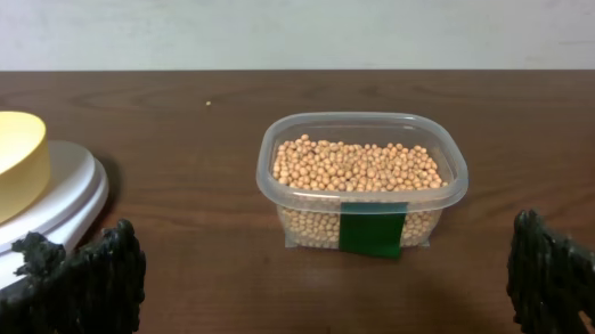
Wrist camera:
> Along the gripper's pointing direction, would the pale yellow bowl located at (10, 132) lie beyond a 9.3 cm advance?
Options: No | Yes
Yes
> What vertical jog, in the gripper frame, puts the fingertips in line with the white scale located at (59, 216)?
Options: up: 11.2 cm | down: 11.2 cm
down: 11.2 cm
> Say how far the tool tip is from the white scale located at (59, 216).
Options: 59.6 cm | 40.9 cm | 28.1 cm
28.1 cm
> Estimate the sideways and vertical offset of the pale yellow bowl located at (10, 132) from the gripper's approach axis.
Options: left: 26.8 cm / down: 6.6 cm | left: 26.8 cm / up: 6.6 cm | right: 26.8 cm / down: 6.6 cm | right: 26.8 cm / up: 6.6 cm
left: 26.8 cm / down: 6.6 cm
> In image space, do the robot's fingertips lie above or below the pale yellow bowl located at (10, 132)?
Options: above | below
below
